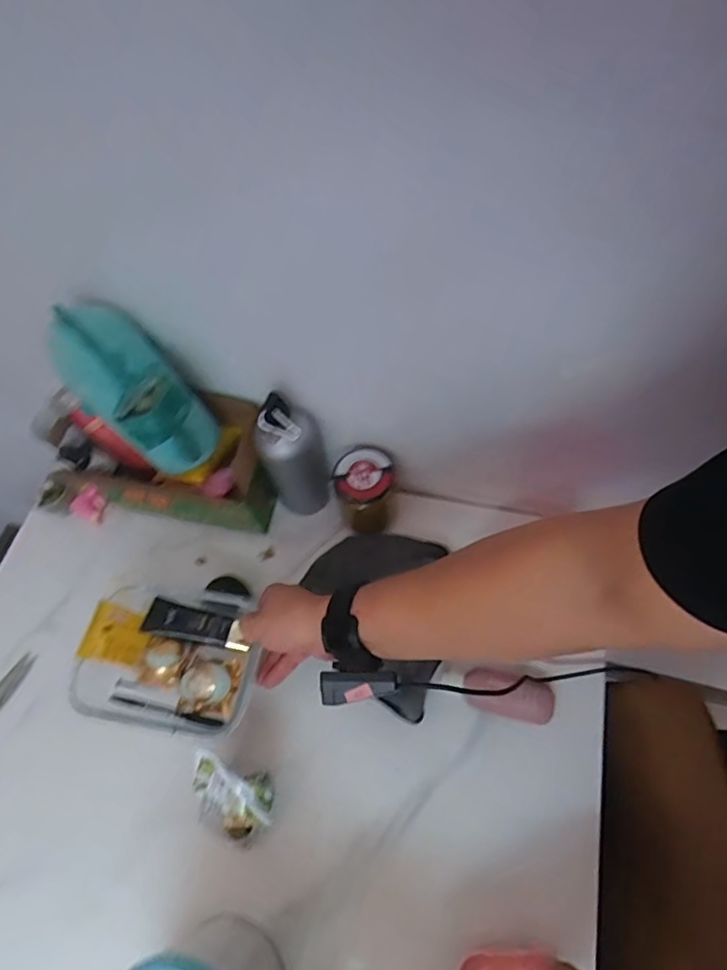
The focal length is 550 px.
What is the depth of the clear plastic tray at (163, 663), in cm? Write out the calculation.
Endpoints: (74, 661), (259, 661)
Actual size ≈ 20.2 cm
Size in the image = 259 - 74 = 185 px
Distance from the camera = focal length * actual size / size in the image = 550 * 20.2 / 185 = 60.1 cm
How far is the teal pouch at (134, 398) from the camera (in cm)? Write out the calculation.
Endpoints: (54, 305), (204, 463)
Actual size ≈ 23.4 cm
Size in the image = sqrt((204 - 54)^2 + (463 - 305)^2) = 218 px
Distance from the camera = focal length * actual size / size in the image = 550 * 23.4 / 218 = 59.0 cm
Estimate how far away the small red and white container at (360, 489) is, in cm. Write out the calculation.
Endpoints: (364, 444), (364, 533)
Actual size ≈ 11.4 cm
Size in the image = 533 - 444 = 89 px
Distance from the camera = focal length * actual size / size in the image = 550 * 11.4 / 89 = 70.4 cm
